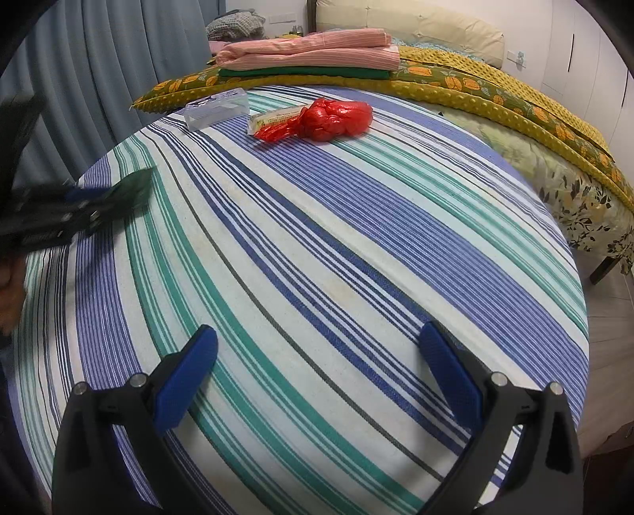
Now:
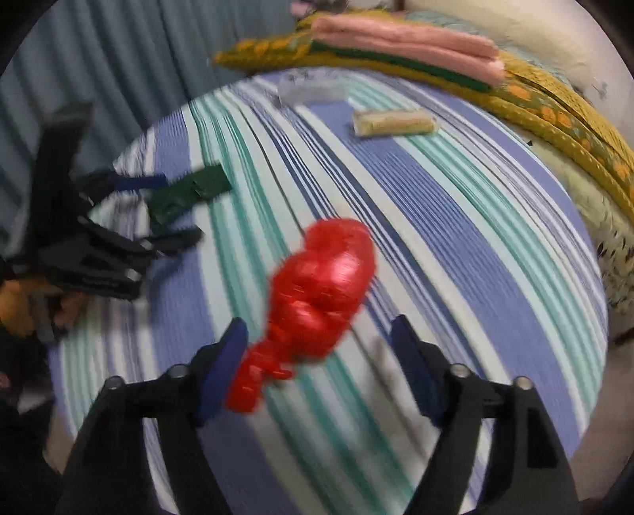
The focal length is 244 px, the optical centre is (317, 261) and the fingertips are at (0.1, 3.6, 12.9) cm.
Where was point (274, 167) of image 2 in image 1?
[179, 179]
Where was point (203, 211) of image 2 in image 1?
[120, 233]
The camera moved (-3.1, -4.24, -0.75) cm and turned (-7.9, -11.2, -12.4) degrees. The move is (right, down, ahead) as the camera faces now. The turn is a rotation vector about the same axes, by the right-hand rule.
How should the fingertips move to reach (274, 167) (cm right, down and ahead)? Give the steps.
Same point in image 1: (179, 179)
Lens distortion: too large to triangulate
Estimated depth: about 21.1 cm
Right of the camera: about -3.9 cm
Down from the camera: about -8.7 cm
From the fingertips = (right, down, depth) - fingertips = (-3.9, -8.7, 21.1) - (0.1, 3.6, 12.9) = (-4.0, -12.3, 8.2) cm
Between the fingers? no
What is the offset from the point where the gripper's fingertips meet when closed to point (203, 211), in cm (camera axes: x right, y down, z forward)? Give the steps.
Same point in image 1: (120, 233)
Lens distortion: too large to triangulate
Estimated depth: about 19.4 cm
Right of the camera: about -9.9 cm
Down from the camera: about -4.4 cm
From the fingertips = (right, down, depth) - fingertips = (-9.9, -4.4, 19.4) - (0.1, 3.6, 12.9) = (-10.0, -8.0, 6.5) cm
Between the fingers? no
